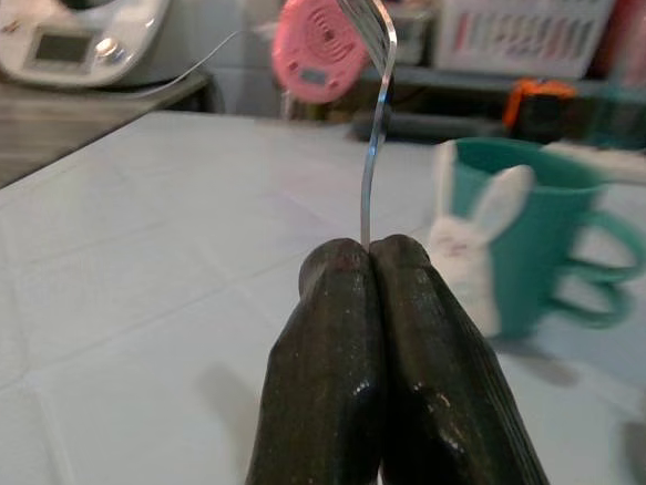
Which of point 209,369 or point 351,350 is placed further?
point 209,369

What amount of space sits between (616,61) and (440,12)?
0.25 metres

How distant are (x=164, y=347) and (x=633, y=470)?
21.1 centimetres

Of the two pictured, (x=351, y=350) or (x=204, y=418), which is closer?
(x=351, y=350)

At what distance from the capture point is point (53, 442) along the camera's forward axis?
0.570 ft

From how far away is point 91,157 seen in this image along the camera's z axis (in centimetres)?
47.8

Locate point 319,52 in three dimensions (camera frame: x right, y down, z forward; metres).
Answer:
(-0.005, -0.257, 0.603)

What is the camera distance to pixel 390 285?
0.245 feet

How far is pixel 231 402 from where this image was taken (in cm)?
19.8

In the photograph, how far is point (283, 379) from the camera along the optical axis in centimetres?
6.0

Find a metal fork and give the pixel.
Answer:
[377,112]

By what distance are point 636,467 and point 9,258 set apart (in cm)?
35.3

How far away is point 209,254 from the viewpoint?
31.1 cm

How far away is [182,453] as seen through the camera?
17.4cm

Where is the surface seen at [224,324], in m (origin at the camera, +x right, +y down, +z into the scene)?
(-0.053, 0.045, 0.243)

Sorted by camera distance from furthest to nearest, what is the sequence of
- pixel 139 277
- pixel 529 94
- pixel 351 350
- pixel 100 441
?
pixel 529 94 → pixel 139 277 → pixel 100 441 → pixel 351 350

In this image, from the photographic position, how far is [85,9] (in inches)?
30.02

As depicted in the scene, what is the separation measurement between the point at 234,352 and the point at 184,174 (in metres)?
0.28
